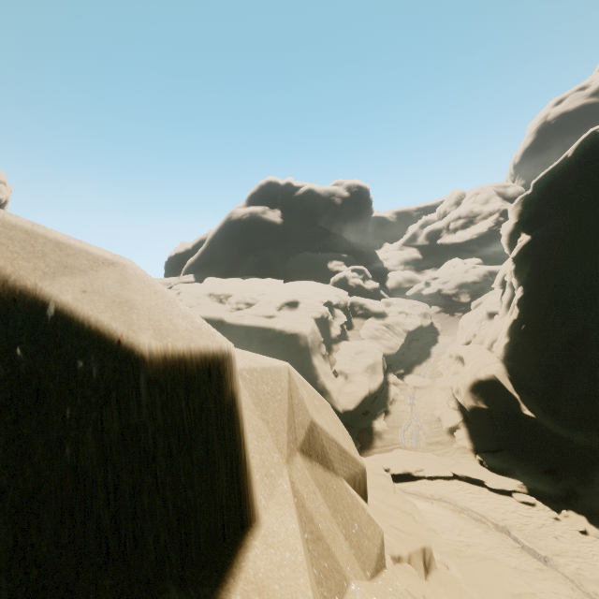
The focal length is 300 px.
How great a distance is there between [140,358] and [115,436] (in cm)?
15

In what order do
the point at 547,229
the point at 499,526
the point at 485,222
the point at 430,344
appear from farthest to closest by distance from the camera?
the point at 485,222 → the point at 430,344 → the point at 547,229 → the point at 499,526

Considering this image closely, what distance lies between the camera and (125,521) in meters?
0.58

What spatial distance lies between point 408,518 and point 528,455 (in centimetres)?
1361

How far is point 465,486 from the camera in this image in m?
18.1

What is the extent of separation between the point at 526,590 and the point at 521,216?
21.1m

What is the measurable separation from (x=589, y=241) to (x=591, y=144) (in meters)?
5.67

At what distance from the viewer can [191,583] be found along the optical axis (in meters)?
0.62

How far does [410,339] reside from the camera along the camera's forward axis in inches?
1590

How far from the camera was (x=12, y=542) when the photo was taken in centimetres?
49

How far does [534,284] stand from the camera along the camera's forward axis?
731 inches

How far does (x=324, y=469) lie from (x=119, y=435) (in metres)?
1.36

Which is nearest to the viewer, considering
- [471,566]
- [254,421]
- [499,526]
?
[254,421]

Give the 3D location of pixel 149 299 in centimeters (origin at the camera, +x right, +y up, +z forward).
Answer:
(-38, 0, 76)

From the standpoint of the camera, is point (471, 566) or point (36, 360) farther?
point (471, 566)

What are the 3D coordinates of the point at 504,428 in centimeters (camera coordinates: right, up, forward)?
(1363, -854, 1988)

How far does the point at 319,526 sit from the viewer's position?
4.14ft

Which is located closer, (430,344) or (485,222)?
(430,344)

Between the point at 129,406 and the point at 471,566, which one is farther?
the point at 471,566

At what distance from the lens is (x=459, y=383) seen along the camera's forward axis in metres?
23.8

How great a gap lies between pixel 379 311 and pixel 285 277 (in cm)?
2485

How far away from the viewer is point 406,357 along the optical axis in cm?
3744

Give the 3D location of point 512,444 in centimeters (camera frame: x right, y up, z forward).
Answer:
(1399, -950, 1967)
